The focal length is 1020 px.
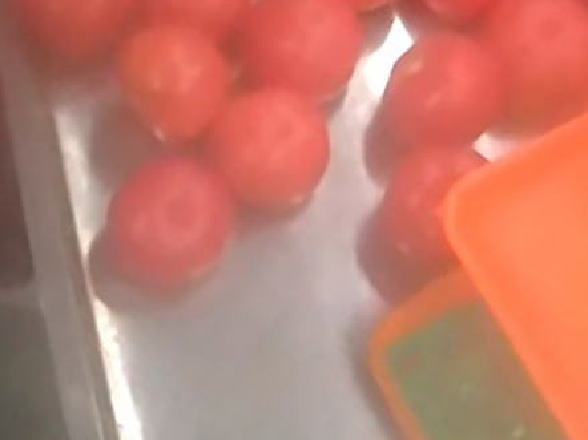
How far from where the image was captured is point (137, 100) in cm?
61.7

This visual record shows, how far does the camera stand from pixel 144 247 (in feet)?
1.989

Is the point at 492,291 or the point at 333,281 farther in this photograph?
the point at 333,281

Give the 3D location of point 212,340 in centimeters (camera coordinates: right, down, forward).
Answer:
(-5.1, 7.5, 62.9)

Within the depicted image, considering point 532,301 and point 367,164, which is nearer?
point 532,301

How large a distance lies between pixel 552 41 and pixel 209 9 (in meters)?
0.215

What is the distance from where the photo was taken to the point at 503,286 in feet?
1.856

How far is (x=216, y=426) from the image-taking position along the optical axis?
0.616 metres

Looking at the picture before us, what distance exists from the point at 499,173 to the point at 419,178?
2.60 inches

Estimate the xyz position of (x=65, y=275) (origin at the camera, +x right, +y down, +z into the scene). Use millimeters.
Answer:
(-139, 34, 617)

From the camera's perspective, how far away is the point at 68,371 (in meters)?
0.593

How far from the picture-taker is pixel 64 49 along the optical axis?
66.0 centimetres

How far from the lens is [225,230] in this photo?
2.037 ft

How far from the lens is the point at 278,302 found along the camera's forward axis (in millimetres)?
636

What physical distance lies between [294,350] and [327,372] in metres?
0.025

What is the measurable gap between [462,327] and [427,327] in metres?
0.021

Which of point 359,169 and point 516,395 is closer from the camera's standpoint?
point 516,395

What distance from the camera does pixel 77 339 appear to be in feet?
1.970

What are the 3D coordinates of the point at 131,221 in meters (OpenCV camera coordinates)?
(-0.097, 0.001, 0.604)

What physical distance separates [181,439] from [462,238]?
8.14 inches

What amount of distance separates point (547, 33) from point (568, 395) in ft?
0.753
